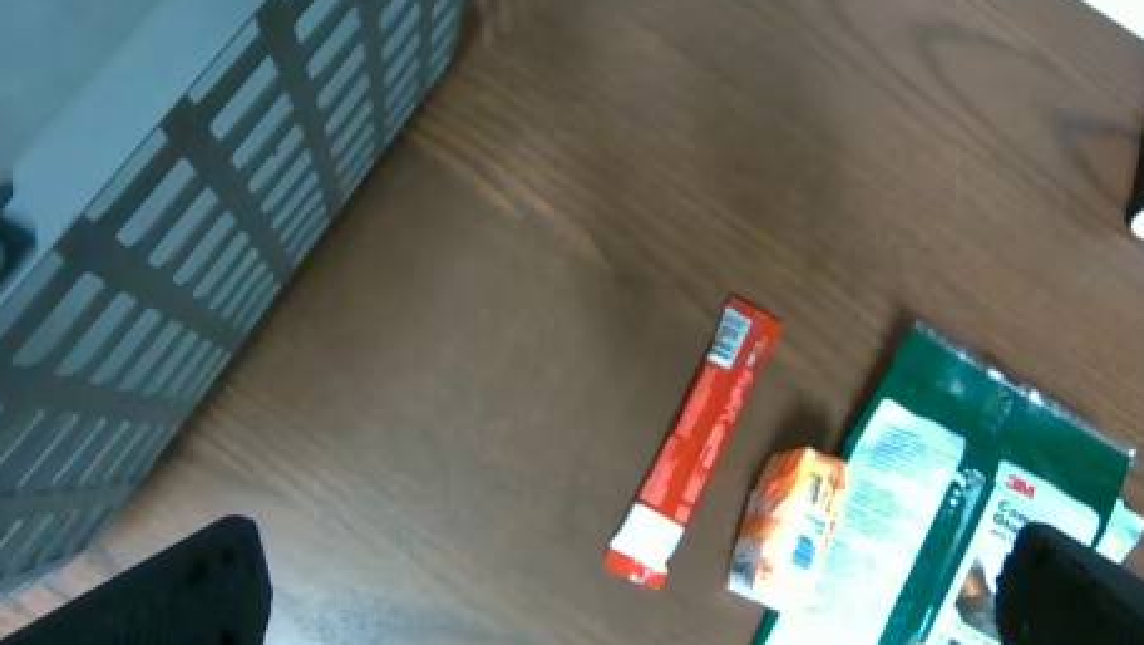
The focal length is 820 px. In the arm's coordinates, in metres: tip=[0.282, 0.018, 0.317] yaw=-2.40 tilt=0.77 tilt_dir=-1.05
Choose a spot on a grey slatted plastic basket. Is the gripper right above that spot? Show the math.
Grey slatted plastic basket: at (191, 169)
Where the gripper would land: (494, 529)
Offset right in the picture: about -0.097 m
Offset up in the picture: about 0.094 m
Picture right, in the arm's axes = (cos(yaw), sin(yaw)) = (cos(-2.40), sin(-2.40)) = (-0.737, -0.675)
Picture up, in the arm's axes = (-sin(yaw), cos(yaw)) = (0.675, -0.737)
Move = offset right * picture right + offset up * picture up = -0.097 * (-0.737, -0.675) + 0.094 * (0.675, -0.737) = (0.135, -0.004) m
New position = tip + move = (0.282, 0.018) + (0.135, -0.004) = (0.417, 0.014) m
Distance to move = sqrt(0.135^2 + (-0.004)^2) = 0.135 m
Lined up (within 0.02 m)? 0.135 >= 0.02, so no
